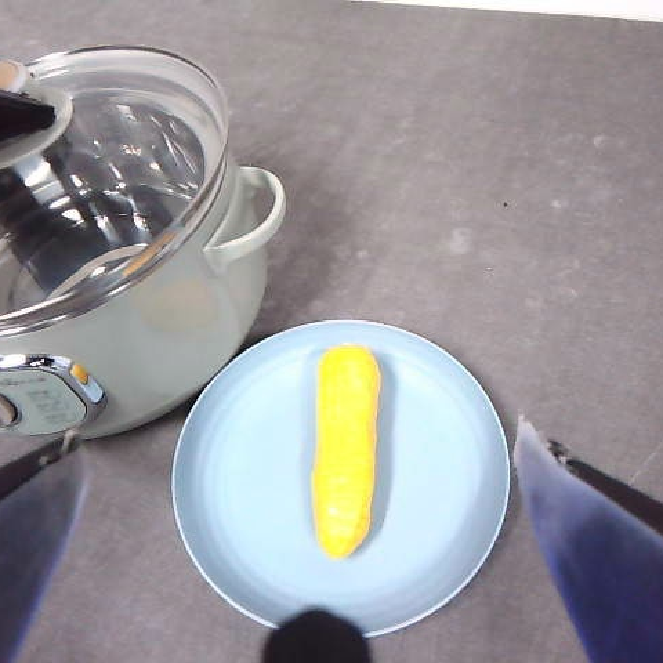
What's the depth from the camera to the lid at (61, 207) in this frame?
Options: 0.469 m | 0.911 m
0.469 m
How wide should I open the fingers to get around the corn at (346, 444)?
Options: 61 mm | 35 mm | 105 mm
35 mm
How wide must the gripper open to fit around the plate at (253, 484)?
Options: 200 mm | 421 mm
200 mm
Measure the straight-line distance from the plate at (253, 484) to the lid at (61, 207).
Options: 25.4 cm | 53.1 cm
25.4 cm
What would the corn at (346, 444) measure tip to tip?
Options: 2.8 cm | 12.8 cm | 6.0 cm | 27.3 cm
12.8 cm
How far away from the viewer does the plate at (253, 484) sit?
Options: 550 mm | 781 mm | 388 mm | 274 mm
388 mm
